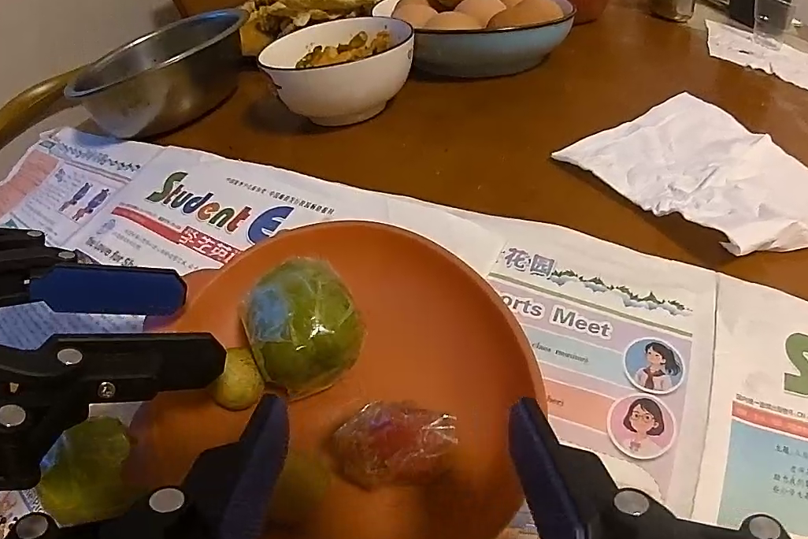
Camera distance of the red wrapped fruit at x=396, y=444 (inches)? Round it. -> Estimated at 5 in.
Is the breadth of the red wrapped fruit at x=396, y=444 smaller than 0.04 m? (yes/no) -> Yes.
